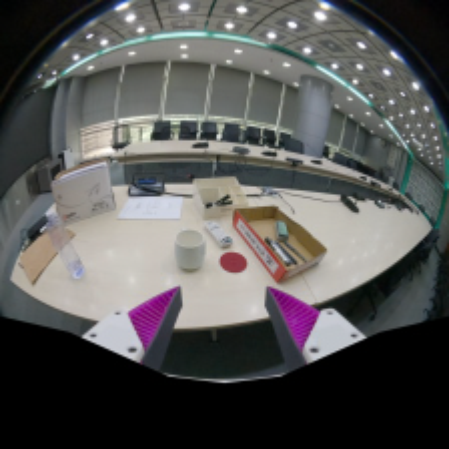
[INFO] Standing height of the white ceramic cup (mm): 101
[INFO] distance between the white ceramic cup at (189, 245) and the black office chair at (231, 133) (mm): 5185
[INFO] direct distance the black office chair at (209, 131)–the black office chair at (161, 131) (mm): 1455
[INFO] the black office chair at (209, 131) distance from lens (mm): 4707
